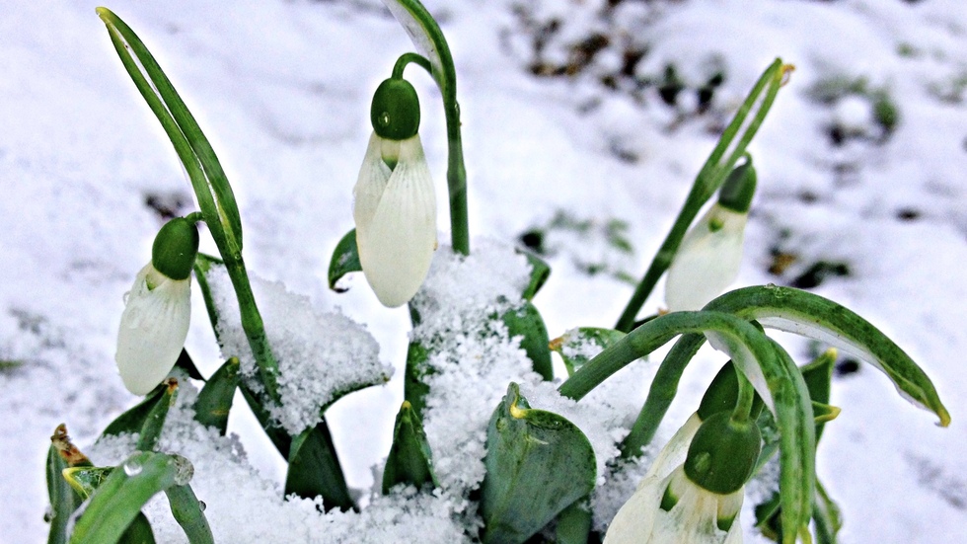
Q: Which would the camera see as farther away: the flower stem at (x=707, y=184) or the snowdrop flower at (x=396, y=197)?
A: The flower stem, it's more distant.
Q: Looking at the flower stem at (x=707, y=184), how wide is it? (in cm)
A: 0.3 cm
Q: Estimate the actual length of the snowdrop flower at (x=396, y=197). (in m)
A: I'd guess 0.026 m.
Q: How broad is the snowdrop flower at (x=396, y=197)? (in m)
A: It's about 0.009 m across.
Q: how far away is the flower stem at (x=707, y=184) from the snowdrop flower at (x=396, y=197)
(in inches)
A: 1.8 in
